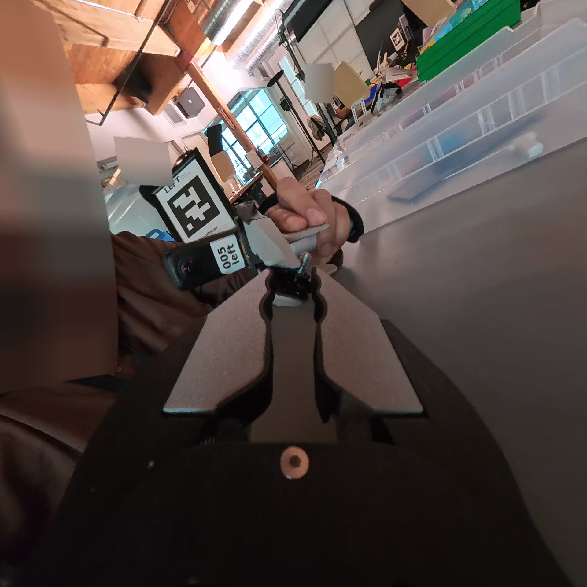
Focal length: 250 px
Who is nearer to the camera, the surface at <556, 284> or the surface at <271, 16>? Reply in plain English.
That would be the surface at <556, 284>.
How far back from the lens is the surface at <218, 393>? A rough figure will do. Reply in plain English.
That's 7 cm.
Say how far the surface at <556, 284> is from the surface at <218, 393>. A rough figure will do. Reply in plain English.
Close to 22 cm.
